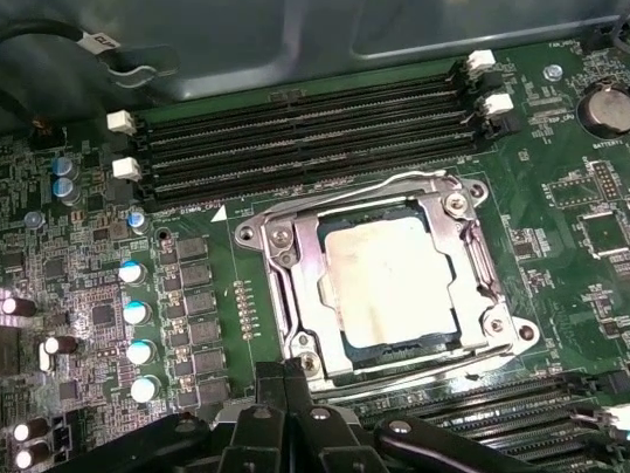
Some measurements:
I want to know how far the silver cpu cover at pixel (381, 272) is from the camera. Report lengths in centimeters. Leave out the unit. 16.8
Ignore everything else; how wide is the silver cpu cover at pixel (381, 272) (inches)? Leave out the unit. 3.3
